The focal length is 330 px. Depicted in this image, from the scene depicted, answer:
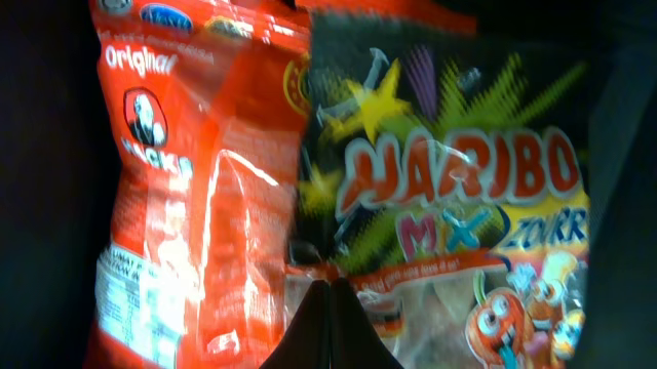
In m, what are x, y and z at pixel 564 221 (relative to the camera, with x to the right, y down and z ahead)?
(0.083, 0.014, 0.114)

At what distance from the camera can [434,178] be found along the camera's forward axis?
0.341 ft

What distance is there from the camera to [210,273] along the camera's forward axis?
0.342ft

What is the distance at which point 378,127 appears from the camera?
0.100m

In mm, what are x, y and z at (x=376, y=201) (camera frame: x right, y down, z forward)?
(15, 6, 101)

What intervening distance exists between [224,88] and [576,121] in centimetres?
11.9

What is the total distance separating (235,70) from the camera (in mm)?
100

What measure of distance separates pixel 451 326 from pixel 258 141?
87mm

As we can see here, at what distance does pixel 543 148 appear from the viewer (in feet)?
0.364

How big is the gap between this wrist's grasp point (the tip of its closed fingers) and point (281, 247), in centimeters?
2.1

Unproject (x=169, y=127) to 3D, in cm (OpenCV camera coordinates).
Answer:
(-4.8, -1.7, 10.2)

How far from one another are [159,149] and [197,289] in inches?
1.81

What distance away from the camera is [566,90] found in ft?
0.368

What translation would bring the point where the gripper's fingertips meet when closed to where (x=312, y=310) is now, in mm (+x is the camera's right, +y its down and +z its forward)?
(-3, -6, -19)

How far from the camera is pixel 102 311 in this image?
0.118m

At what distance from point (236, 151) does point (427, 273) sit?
0.071 metres

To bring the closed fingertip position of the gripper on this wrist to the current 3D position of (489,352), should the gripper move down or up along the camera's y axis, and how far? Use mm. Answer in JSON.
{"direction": "down", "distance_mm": 24}

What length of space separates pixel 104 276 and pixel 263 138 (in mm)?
77

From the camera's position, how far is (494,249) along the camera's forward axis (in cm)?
11.2

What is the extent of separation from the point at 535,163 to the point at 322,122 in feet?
0.238

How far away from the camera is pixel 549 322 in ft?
0.391

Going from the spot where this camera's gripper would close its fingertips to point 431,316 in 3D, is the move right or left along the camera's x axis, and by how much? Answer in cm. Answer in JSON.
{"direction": "right", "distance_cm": 3.5}
